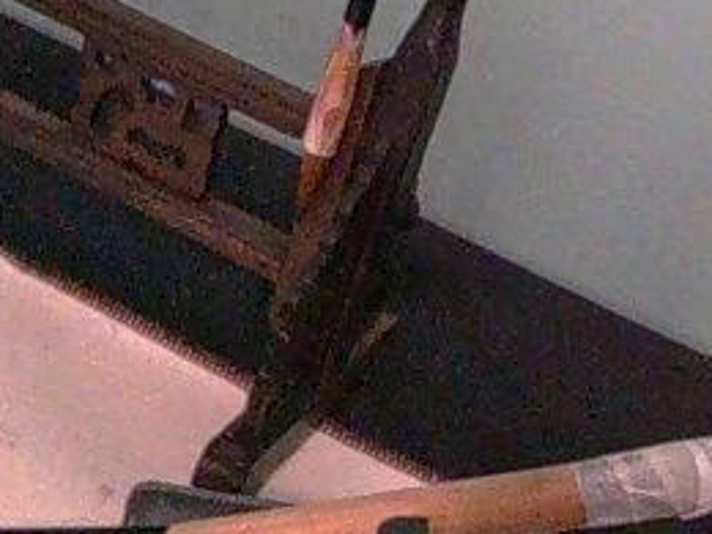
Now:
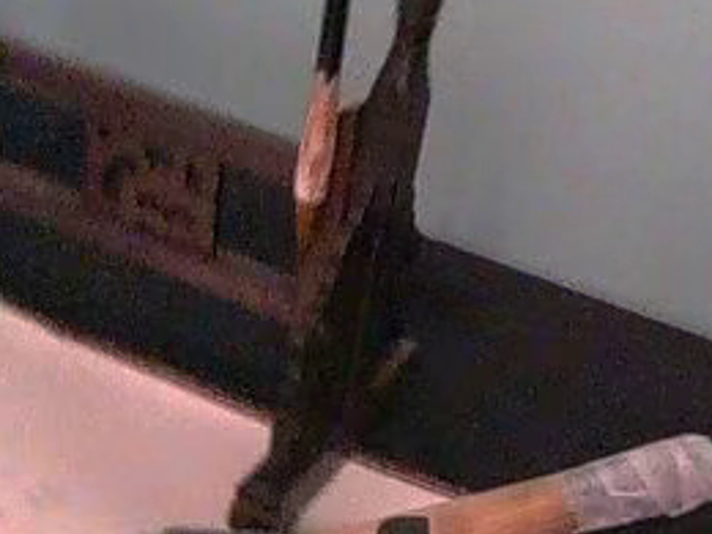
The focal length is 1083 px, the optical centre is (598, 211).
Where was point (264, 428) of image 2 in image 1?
[236, 387]
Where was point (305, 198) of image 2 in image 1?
[314, 152]
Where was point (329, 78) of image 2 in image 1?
[356, 31]
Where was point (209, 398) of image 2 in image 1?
[177, 351]
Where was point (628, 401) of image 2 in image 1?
[601, 399]
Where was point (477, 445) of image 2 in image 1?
[449, 428]
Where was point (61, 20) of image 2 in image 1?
out of view
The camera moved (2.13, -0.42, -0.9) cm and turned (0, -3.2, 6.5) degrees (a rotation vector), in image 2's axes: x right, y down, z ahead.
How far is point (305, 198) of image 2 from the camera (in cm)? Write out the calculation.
Same point in image 1: (314, 152)
Lens distortion: small
Corrected for the turn = (314, 152) rotated by (0, 3.2, -6.5) degrees = (373, 181)
Disparity in x = 373 - 305 = 68 px
Pixels from centre = 373 - 598 = -225 px
Depth = (focal length × move right - pixels from centre × move ahead) / disparity = (1083 × 2.13 - (-225) × (-0.9)) / 68 = (2306.79 - 202.5) / 68 = 2104.29 / 68 = 30.9 cm
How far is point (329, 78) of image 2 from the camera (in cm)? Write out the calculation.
Same point in image 1: (356, 31)
Lens distortion: small
Corrected for the turn = (356, 31) rotated by (0, 3.2, -6.5) degrees = (400, 58)
Disparity in x = 400 - 329 = 71 px
Pixels from centre = 400 - 598 = -198 px
Depth = (focal length × move right - pixels from centre × move ahead) / disparity = (1083 × 2.13 - (-198) × (-0.9)) / 71 = (2306.79 - 178.2) / 71 = 2128.59 / 71 = 30.0 cm
